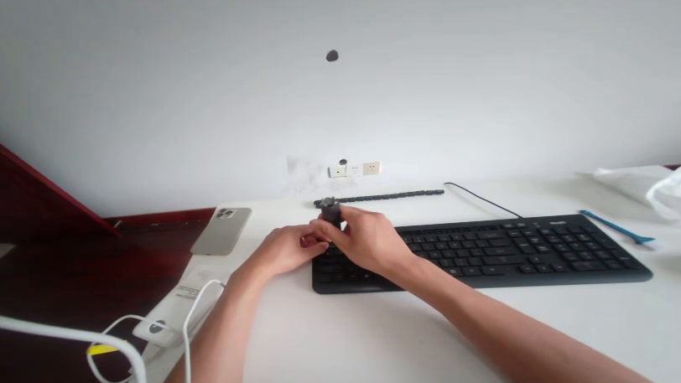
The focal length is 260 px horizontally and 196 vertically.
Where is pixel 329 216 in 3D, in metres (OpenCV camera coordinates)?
(-0.014, 0.041, 0.328)

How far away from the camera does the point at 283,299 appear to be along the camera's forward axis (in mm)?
327

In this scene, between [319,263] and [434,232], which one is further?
[434,232]

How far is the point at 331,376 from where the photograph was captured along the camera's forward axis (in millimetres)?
241

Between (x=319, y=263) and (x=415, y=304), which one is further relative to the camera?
(x=319, y=263)

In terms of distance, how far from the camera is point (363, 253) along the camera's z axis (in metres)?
0.297

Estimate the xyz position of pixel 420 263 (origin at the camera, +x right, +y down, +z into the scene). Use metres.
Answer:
(0.093, 0.111, 0.300)

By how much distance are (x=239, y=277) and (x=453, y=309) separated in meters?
0.251

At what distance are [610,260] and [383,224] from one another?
1.017ft

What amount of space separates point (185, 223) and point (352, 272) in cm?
172.4

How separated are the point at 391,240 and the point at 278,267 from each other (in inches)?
6.04

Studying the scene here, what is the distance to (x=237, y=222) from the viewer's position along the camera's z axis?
503 mm

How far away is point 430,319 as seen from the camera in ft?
1.007

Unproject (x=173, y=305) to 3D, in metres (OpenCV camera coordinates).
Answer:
(-0.234, 0.207, 0.307)

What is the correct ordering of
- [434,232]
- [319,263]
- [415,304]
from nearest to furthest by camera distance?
1. [415,304]
2. [319,263]
3. [434,232]

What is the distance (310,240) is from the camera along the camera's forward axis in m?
0.405

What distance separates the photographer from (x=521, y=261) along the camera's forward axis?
37.0 centimetres

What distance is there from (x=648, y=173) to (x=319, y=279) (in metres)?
0.616

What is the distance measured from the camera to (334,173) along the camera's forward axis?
142.0 cm

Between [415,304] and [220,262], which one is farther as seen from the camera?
[220,262]

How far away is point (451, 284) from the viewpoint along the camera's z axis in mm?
273

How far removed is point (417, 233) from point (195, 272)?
0.367 metres

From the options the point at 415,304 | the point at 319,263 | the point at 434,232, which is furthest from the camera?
the point at 434,232
